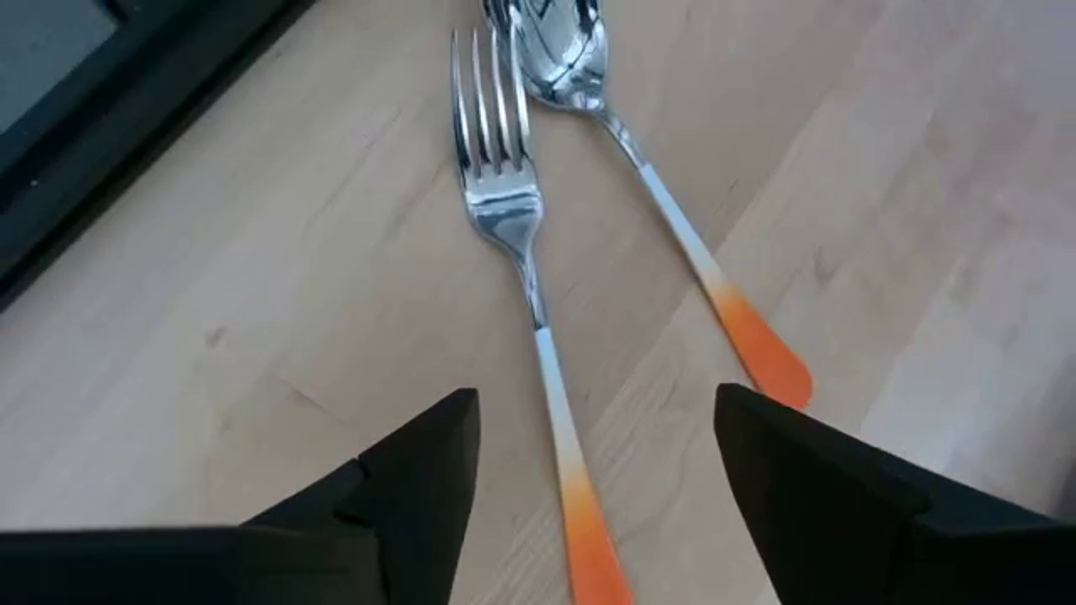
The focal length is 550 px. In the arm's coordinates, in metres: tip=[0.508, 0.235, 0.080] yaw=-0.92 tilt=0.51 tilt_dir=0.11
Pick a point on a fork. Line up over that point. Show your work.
Fork: at (513, 220)
Where the gripper would land: (513, 384)
Offset right in the picture ~ -0.002 m
Offset up in the picture ~ 0.053 m
Picture right, in the arm's axes = (cos(yaw), sin(yaw)) = (cos(-0.92), sin(-0.92)) = (0.606, -0.796)
Picture up, in the arm's axes = (-sin(yaw), cos(yaw)) = (0.796, 0.606)
Move = offset right * picture right + offset up * picture up = -0.002 * (0.606, -0.796) + 0.053 * (0.796, 0.606) = (0.041, 0.034) m
Goal = tip + move = (0.508, 0.235) + (0.041, 0.034) = (0.549, 0.269) m
Length of the move = sqrt(0.041**2 + 0.034**2) = 0.053 m
Lined up already (within 0.02 m)? 0.053 >= 0.02, so no
